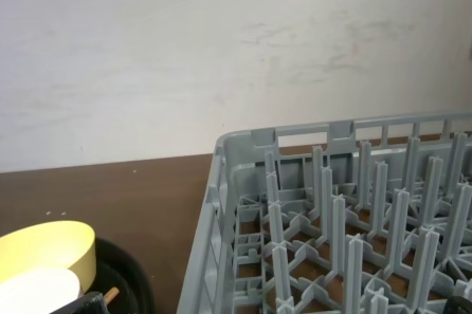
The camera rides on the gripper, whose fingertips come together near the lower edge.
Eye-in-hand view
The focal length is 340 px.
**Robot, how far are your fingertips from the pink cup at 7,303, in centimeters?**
24.4 cm

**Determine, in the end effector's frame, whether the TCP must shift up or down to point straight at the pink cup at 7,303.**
down

